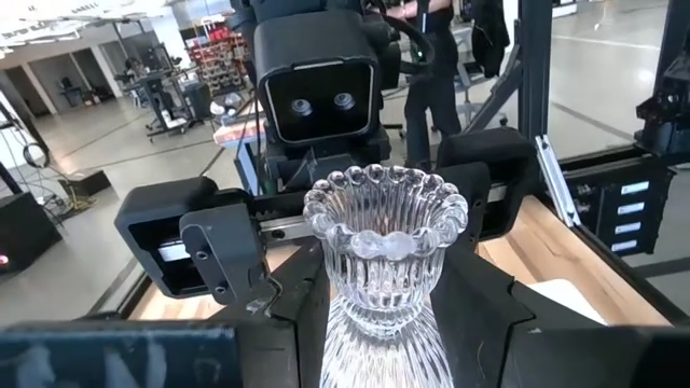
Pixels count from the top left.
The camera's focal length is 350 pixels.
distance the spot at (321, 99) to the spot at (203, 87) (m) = 5.18
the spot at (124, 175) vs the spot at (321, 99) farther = spot at (124, 175)
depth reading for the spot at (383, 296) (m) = 0.09
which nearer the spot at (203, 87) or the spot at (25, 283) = spot at (25, 283)
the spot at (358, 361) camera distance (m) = 0.11
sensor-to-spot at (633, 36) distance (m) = 3.42
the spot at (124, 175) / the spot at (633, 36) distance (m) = 5.64
